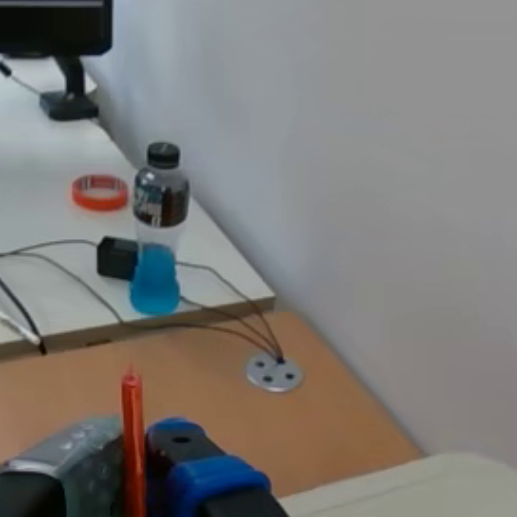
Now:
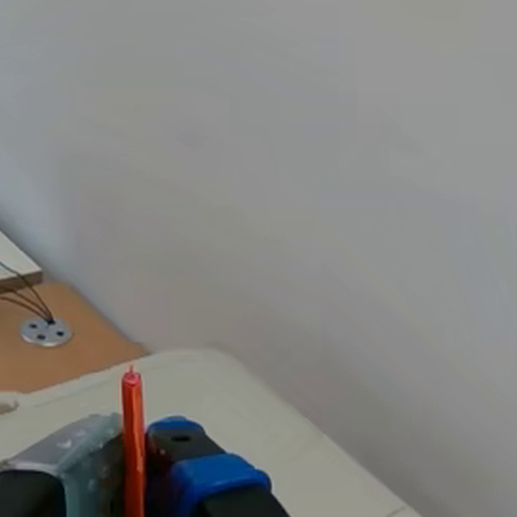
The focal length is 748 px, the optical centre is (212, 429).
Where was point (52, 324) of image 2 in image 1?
[281, 363]
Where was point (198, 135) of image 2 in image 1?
[502, 164]
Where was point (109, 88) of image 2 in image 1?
[387, 96]
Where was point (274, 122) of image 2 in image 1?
out of view
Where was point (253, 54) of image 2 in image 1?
out of view
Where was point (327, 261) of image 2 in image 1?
out of view
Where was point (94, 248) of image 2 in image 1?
[339, 280]
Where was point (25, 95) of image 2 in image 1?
[281, 99]
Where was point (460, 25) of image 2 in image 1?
out of view
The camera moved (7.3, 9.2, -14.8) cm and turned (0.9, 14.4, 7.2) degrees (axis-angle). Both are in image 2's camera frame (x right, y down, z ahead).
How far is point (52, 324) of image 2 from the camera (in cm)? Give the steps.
In image 1: (281, 363)
Lens distortion: small
Without the rotation = (281, 363) rotated by (-0.9, -14.4, -7.2) degrees = (84, 378)
Disparity in y = 378 − 324 = 54 px
Pixels from centre = 378 − 429 = -51 px
Depth = (focal length × move down − pixels from centre × move ahead) / disparity = (748 × 9.2 − (-51) × (-14.8)) / 54 = (6881.6 − 754.8) / 54 = 6126.8 / 54 = 113.5 cm
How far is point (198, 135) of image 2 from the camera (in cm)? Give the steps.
In image 1: (502, 164)
Lens distortion: small
Without the rotation = (502, 164) rotated by (-0.9, -14.4, -7.2) degrees = (269, 171)
Disparity in x = 269 − 198 = 71 px
Pixels from centre = 269 − 212 = 57 px
Depth = (focal length × move right − pixels from centre × move ahead) / disparity = (748 × 7.3 − 57 × (-14.8)) / 71 = (5460.4 − (-843.6)) / 71 = 6304 / 71 = 88.8 cm
